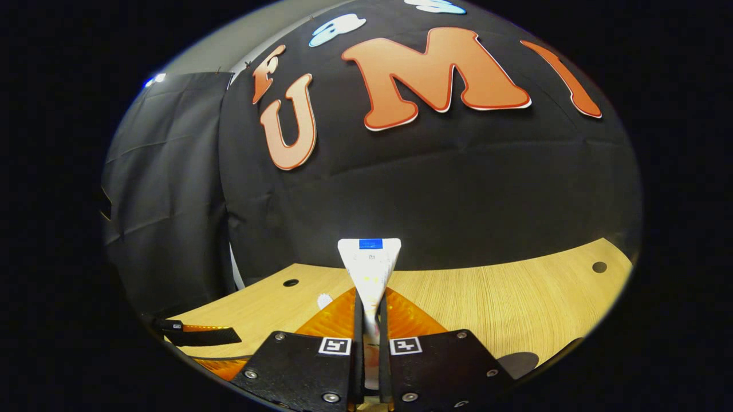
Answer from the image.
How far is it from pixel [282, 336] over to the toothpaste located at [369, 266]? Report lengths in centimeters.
It's about 8.3 cm.

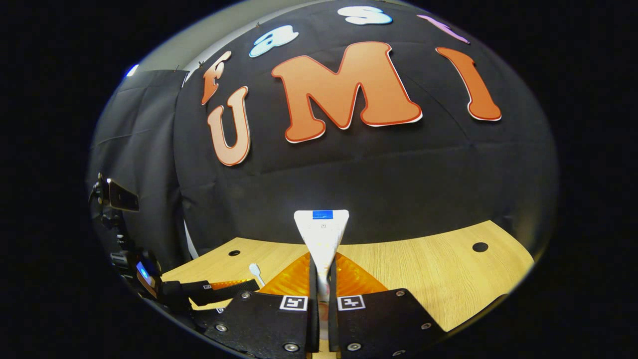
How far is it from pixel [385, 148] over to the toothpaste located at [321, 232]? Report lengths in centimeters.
It's about 31.9 cm.

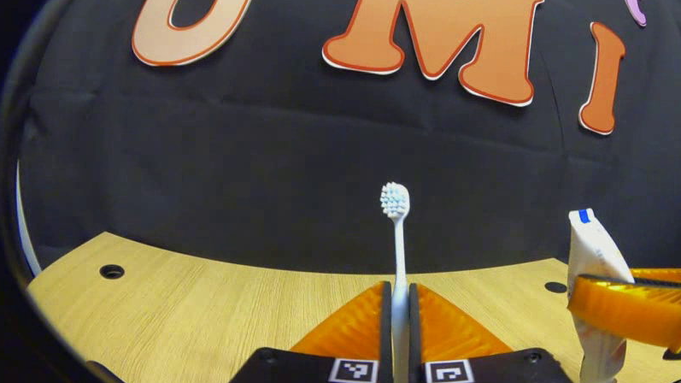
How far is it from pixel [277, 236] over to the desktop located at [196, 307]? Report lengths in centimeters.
It's about 21.5 cm.

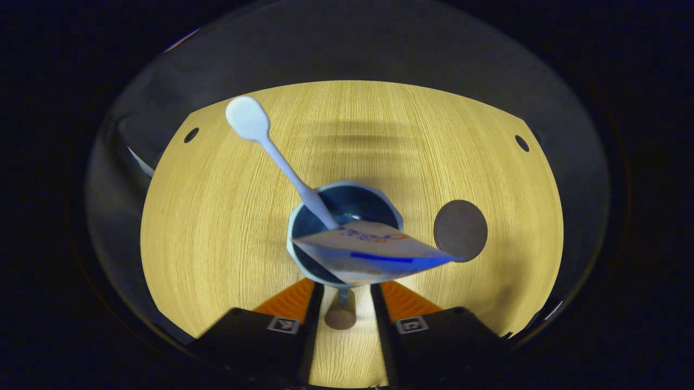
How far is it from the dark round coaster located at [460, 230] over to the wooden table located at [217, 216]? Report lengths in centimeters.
It's about 39.4 cm.

